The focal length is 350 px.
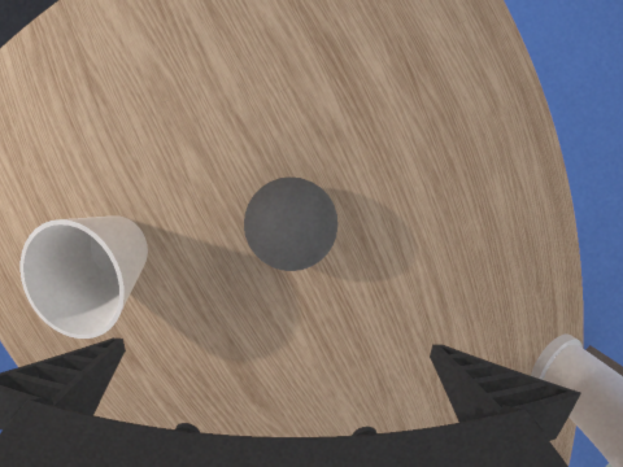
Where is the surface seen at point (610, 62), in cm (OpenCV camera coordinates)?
(177.9, -97.8, 132.0)

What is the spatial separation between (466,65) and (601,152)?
187.5 cm

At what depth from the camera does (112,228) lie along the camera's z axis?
7.97 inches

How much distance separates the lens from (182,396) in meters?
0.298

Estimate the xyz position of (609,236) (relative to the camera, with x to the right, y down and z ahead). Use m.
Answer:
(1.783, 0.019, 1.535)

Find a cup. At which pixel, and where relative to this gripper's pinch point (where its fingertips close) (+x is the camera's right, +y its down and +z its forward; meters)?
(82,271), offset (-0.173, -0.009, 0.125)

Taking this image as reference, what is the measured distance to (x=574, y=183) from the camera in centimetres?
140.7

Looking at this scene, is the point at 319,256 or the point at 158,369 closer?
the point at 319,256

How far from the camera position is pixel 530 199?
312 millimetres

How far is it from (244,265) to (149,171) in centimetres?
10.9

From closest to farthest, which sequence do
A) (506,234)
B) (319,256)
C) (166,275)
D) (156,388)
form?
(319,256) < (166,275) < (156,388) < (506,234)

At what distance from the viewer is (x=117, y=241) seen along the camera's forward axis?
194 mm

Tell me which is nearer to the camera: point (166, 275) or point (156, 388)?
point (166, 275)

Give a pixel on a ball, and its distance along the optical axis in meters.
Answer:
(291, 223), 0.212 meters

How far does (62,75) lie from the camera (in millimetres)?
220

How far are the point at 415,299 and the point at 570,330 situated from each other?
0.886ft

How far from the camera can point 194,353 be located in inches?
11.42

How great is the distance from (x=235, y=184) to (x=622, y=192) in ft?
7.592

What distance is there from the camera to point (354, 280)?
298mm
